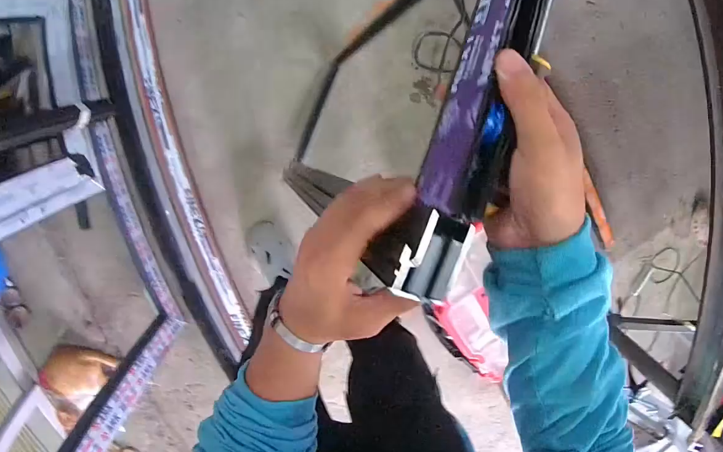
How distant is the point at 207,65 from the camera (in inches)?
32.57

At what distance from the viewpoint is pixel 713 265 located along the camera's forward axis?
0.385 metres

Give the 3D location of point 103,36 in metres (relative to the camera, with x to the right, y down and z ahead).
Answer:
(-0.698, -0.478, 0.739)

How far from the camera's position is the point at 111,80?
78.5 centimetres

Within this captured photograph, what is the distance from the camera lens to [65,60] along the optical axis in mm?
642

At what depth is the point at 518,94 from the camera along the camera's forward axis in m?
0.176

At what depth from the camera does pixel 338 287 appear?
0.784ft

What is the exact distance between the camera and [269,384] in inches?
10.71

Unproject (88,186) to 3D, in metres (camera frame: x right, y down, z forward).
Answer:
(-0.663, -0.079, 0.740)

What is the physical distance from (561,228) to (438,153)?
3.29 inches

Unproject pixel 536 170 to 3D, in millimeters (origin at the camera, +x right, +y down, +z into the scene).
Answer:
(90, -28, 181)

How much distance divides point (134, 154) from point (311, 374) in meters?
0.830

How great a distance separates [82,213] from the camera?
2.763ft

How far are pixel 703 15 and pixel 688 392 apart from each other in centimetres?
67.3

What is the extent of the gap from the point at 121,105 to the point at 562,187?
100.6 centimetres

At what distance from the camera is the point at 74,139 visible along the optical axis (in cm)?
70.5
